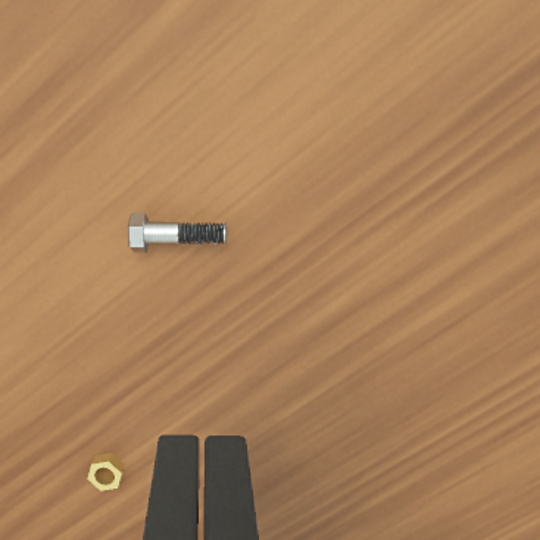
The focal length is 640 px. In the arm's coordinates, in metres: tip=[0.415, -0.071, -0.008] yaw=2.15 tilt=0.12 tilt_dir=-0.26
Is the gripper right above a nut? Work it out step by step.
Nut: at (100, 477)
Spot straight below the gripper: (223, 339)
Error right in the image ≈ -0.037 m
Error up in the image ≈ -0.047 m
Image right, in the arm's axes = (cos(yaw), sin(yaw)) = (cos(2.15), sin(2.15)) = (-0.547, 0.837)
Image up, in the arm's axes = (-sin(yaw), cos(yaw)) = (-0.837, -0.547)
Move = error right · image right + error up · image up = -0.037 · (-0.547, 0.837) + (-0.047) · (-0.837, -0.547) = (0.060, -0.005) m
Target = tip + move = (0.415, -0.071) + (0.060, -0.005) = (0.475, -0.076) m
Distance to move = √(0.060² + (-0.005)²) = 0.060 m
Lined up (within 0.02 m)? 0.060 ≥ 0.02, so no
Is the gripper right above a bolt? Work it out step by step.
Bolt: at (171, 233)
Spot straight below the gripper: (223, 339)
Error right in the image ≈ -0.014 m
Error up in the image ≈ 0.032 m
Image right, in the arm's axes = (cos(yaw), sin(yaw)) = (cos(2.15), sin(2.15)) = (-0.547, 0.837)
Image up, in the arm's axes = (-sin(yaw), cos(yaw)) = (-0.837, -0.547)
Move = error right · image right + error up · image up = -0.014 · (-0.547, 0.837) + 0.032 · (-0.837, -0.547) = (-0.019, -0.029) m
Target = tip + move = (0.415, -0.071) + (-0.019, -0.029) = (0.396, -0.100) m
Distance to move = √((-0.019)² + (-0.029)²) = 0.035 m
Lined up (within 0.02 m)? 0.035 ≥ 0.02, so no
